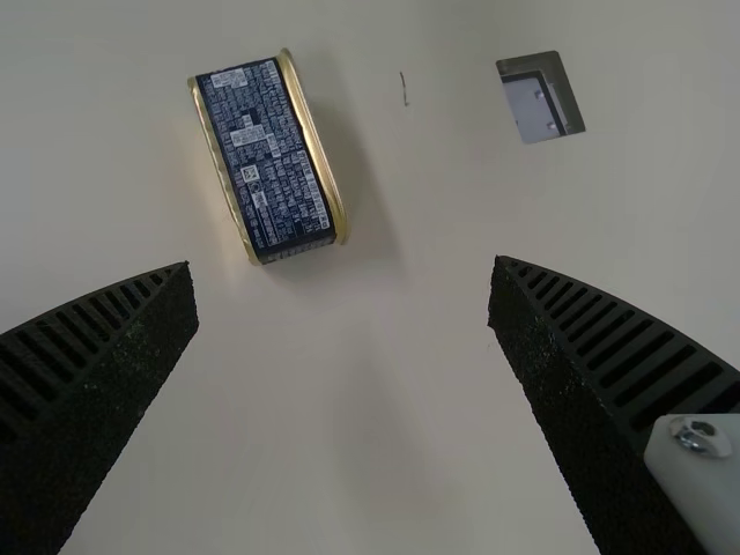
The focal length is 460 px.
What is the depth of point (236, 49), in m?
0.27
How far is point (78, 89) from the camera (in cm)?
25.4
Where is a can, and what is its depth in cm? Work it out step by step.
Pixel: (271, 162)
Opposite edges: (237, 66), (301, 251)
Apparent size = √((301 - 237)² + (251 - 66)²) = 196 px
Actual size ≈ 9.3 cm
Depth = focal length × actual size / apparent size = 460 × 9.3 / 196 = 21.8 cm
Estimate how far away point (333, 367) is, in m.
0.26
